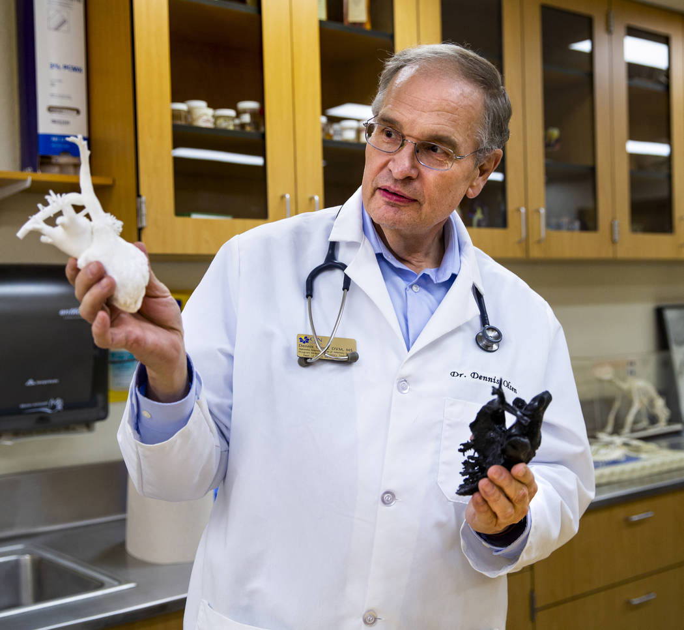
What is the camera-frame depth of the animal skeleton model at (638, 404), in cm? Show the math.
Edges: (594, 369), (667, 424)
Real size parallel to the image plane ≈ 36.2 cm
Apparent size = sqrt((667 - 594)^2 + (424 - 369)^2) = 91 px
Focal length ≈ 700 px
Distance = focal length * real size / apparent size = 700 * 36.2 / 91 = 278.5 cm
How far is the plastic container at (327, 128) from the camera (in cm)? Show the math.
Edges: (325, 115), (327, 139)
Real size parallel to the image plane ≈ 6.6 cm
Apparent size = sqrt((327 - 325)^2 + (139 - 115)^2) = 24 px
Distance = focal length * real size / apparent size = 700 * 6.6 / 24 = 192.5 cm
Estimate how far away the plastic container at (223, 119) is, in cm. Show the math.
Edges: (214, 118), (236, 118)
Real size parallel to the image plane ≈ 5.7 cm
Apparent size = 236 - 214 = 22 px
Distance = focal length * real size / apparent size = 700 * 5.7 / 22 = 181.4 cm
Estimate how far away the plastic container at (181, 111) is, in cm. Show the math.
Edges: (179, 102), (179, 124)
Real size parallel to the image plane ≈ 5.3 cm
Apparent size = 124 - 102 = 22 px
Distance = focal length * real size / apparent size = 700 * 5.3 / 22 = 168.6 cm
